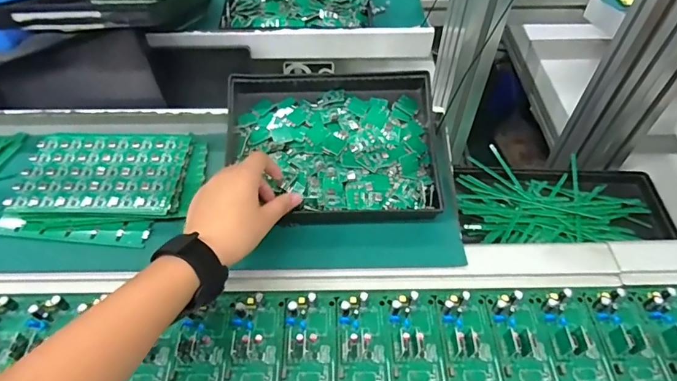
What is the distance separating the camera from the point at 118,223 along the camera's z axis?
1.502 feet

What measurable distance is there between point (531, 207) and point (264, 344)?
0.396 metres

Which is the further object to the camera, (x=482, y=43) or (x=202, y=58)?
(x=202, y=58)

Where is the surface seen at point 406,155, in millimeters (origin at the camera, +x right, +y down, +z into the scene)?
(72, -37, 474)

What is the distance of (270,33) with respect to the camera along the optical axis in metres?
0.627

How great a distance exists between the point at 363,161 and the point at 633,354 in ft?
0.990

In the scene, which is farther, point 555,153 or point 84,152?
point 555,153

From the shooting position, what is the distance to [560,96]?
0.781 metres

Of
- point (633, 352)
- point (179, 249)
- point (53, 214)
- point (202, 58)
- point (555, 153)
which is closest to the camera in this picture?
point (179, 249)

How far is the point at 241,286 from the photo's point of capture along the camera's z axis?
415mm

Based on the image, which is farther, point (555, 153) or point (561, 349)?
point (555, 153)

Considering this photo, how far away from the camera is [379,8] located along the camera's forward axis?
72.9cm

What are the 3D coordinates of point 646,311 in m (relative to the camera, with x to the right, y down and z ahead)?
(0.289, 0.114, 0.425)

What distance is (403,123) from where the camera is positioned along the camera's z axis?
509mm

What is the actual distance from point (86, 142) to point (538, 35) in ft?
2.686

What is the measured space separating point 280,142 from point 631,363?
0.390 meters

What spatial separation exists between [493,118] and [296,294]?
129.0cm

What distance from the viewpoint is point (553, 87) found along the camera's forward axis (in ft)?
2.583

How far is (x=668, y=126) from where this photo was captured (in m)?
0.587

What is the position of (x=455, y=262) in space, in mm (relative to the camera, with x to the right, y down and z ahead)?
(116, 71, 446)

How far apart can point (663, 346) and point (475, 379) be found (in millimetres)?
177

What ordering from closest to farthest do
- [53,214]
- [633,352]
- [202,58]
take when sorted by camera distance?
[633,352], [53,214], [202,58]

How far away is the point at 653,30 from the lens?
554 millimetres
